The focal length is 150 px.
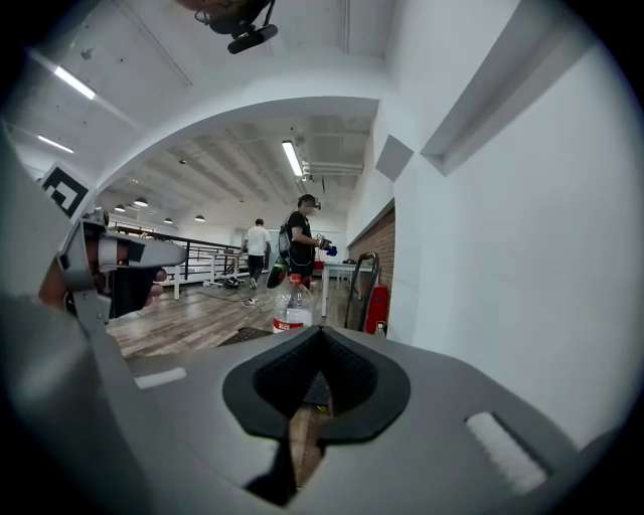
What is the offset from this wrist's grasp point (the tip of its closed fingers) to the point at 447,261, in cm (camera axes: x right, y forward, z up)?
(147.2, 127.7, -7.7)

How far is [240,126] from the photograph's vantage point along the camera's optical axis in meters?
5.281

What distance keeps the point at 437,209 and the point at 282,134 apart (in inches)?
275.53

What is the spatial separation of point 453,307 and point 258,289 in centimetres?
785.9

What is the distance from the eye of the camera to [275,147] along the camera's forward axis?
23.015ft

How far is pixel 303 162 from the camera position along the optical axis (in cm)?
647.6

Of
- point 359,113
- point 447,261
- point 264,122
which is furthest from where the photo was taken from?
point 264,122

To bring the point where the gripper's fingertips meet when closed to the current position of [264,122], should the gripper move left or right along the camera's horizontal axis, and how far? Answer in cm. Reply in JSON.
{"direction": "left", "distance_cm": 214.0}

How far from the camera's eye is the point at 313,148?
626.5 cm

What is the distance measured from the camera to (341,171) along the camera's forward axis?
6.655 metres

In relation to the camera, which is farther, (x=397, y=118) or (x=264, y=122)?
(x=264, y=122)

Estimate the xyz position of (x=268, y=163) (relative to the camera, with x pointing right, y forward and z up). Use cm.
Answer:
(-294.9, 857.0, 536.3)

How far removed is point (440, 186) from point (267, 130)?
23.409 feet

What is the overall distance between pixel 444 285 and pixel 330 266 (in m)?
2.992

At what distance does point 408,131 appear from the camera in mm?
1571

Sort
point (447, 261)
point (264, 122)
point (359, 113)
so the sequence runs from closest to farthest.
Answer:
point (447, 261) → point (359, 113) → point (264, 122)

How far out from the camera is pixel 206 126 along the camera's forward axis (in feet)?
8.402

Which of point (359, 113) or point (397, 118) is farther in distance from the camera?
point (359, 113)

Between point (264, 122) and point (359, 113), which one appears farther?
point (264, 122)

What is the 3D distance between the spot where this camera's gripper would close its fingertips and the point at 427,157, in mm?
2406

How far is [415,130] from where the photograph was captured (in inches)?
61.30

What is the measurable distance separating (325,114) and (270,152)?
6.359 meters

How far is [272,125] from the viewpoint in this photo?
5.282m

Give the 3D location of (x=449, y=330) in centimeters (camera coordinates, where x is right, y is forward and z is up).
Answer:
(152.7, 128.5, -92.8)

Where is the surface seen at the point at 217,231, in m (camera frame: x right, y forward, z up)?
(-9.410, 13.218, 1.682)

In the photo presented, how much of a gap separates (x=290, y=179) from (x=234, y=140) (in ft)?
16.124
